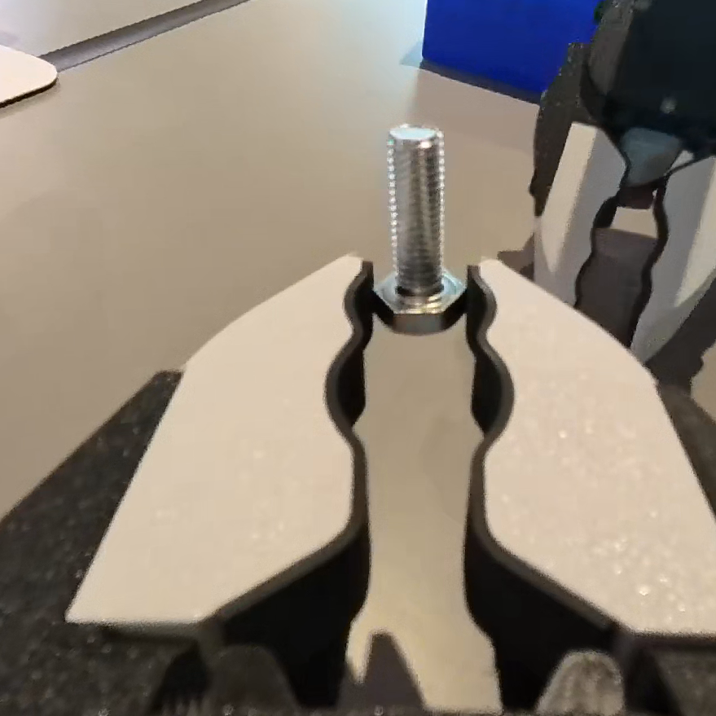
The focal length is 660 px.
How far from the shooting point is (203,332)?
0.900 ft

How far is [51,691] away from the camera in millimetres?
62

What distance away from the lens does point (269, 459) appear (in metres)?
0.08

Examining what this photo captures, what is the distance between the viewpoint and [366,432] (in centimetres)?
24.7

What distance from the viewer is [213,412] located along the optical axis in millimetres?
90

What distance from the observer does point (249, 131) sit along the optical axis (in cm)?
40.6

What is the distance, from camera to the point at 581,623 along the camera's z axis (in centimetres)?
6.5

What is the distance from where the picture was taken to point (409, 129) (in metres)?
0.11

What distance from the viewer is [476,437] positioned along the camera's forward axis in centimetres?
25.0
